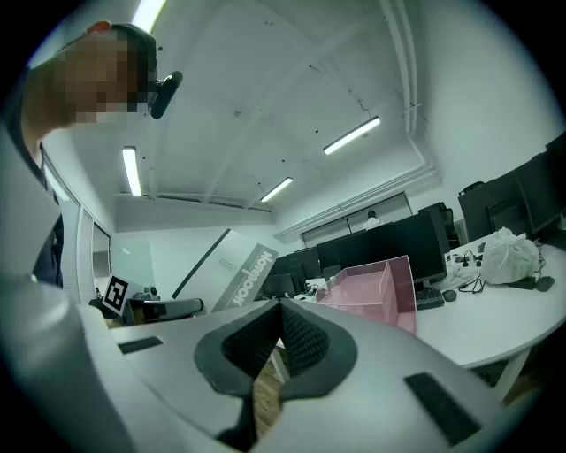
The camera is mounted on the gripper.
Question: Where along the depth axis is the spot at (x=216, y=260), counting from the camera (m)? Number only.
Answer: 0.25

Question: Compared with the spot at (x=278, y=204), is the spot at (x=269, y=115) farther from the camera? Answer yes or no.
Answer: No.

Question: What's the distance between the spot at (x=269, y=115) and the spot at (x=249, y=160) (m)? Number only.
Answer: 1.15

Question: I'd like the distance from the camera to the spot at (x=202, y=154). In m, please. Number only.
Answer: 2.21

Question: Could you work out the distance between the spot at (x=286, y=280) and the spot at (x=202, y=154) (m)? Number only.
Answer: 2.73

Question: Measure the spot at (x=278, y=204) to the spot at (x=216, y=260), straight line. In m, please. Number only.
Answer: 4.79

Question: Compute the depth of the spot at (x=249, y=160) in camera coordinates. In m, please. Number only.
Answer: 2.83

